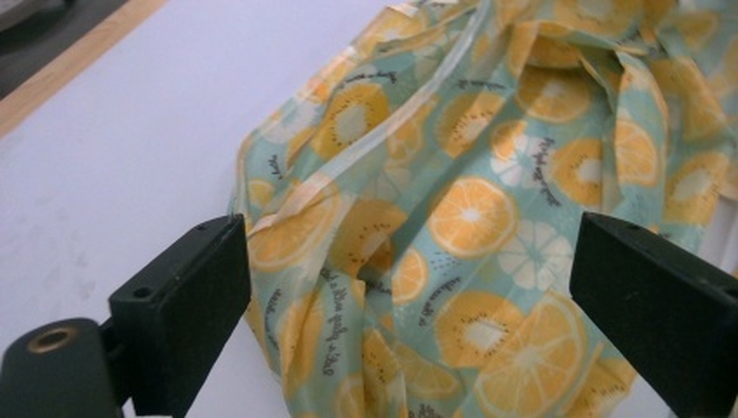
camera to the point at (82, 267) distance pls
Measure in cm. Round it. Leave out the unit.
25

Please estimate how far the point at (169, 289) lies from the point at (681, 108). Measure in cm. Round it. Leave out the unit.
27

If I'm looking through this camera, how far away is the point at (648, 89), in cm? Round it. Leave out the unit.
19

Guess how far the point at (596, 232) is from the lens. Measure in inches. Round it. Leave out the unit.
3

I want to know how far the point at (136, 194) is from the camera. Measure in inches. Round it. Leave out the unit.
11

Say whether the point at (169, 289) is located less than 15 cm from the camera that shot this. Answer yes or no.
yes

